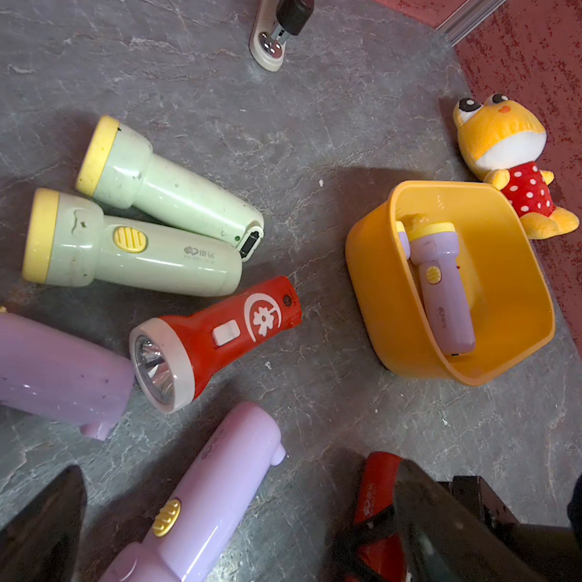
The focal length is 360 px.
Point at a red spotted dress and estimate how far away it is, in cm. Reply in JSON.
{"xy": [526, 192], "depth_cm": 47.0}
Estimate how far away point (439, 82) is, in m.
0.565
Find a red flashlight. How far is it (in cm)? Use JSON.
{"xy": [182, 349], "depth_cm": 17.9}
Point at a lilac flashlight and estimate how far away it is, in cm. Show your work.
Pixel: (164, 566)
Opposite edges: (170, 498), (227, 543)
Size in the image = √((227 − 170)² + (543 − 498)²) = 73 px
Physical size ≈ 3.5 cm
Depth = focal length × physical size / size in the image = 360 × 3.5 / 73 = 17.3 cm
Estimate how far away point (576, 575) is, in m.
0.153
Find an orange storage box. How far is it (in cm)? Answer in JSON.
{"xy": [498, 267], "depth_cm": 42.0}
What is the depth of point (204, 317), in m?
0.204
